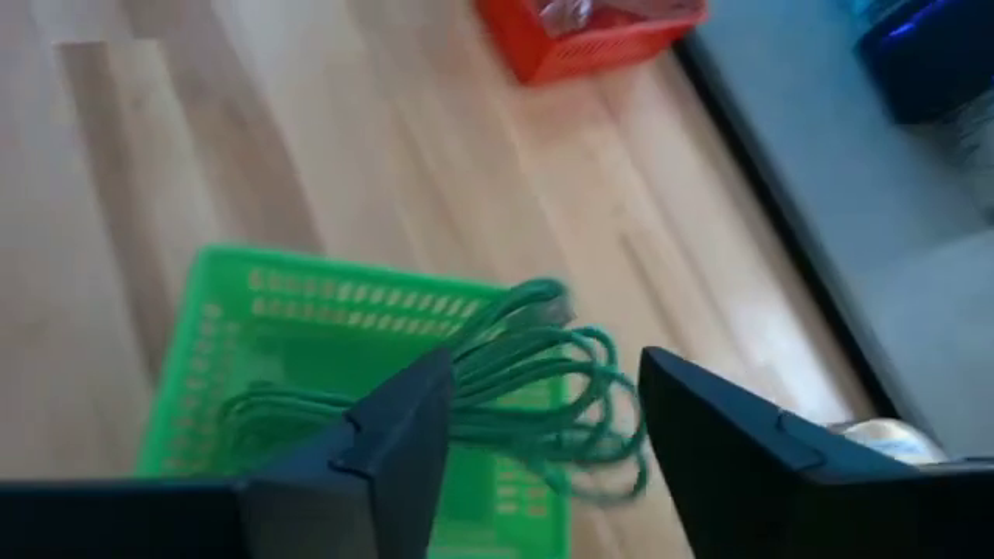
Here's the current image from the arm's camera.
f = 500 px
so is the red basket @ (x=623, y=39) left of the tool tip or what no
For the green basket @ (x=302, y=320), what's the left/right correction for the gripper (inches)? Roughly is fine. left: 4in
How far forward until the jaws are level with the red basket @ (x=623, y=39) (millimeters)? 280mm
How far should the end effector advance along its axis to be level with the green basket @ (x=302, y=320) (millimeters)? 115mm
